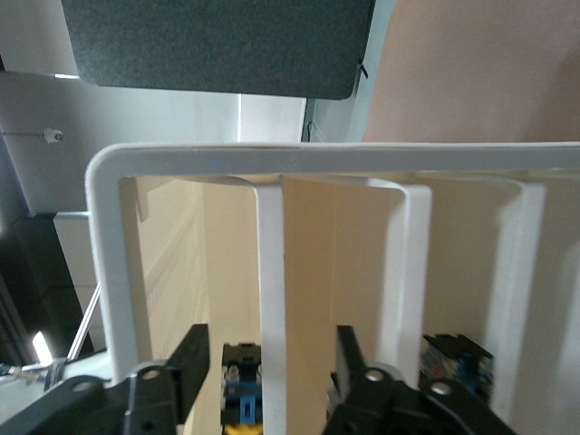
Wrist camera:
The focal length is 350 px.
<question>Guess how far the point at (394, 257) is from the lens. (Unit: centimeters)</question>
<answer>17.5 centimeters</answer>
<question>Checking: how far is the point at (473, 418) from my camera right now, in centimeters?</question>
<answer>9.3 centimeters</answer>
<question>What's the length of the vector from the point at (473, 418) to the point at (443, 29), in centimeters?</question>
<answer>43.4 centimeters</answer>
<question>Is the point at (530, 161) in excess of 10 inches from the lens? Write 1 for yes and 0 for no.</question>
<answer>0</answer>
